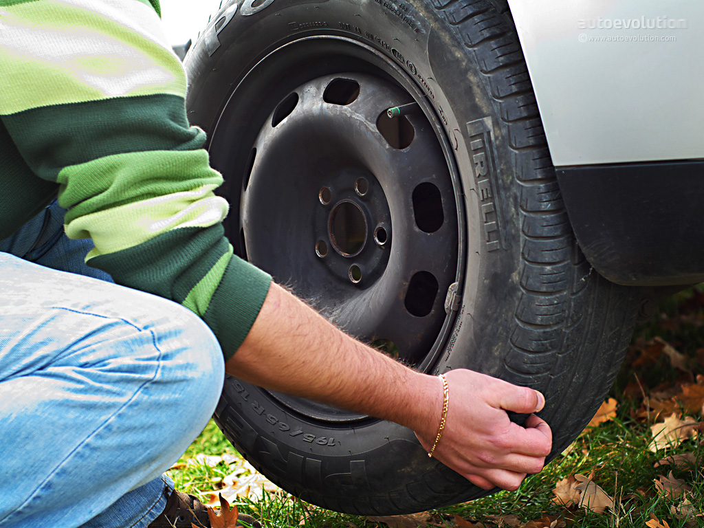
The gold chain bracelet seen at 443,412 and the steel wheel rim seen at 368,203: which is further from the camera? The steel wheel rim
Can I get the width of the gold chain bracelet seen at 443,412? About 0.4 cm
What's the biggest dimension of the steel wheel rim seen at 368,203? About 39.7 cm
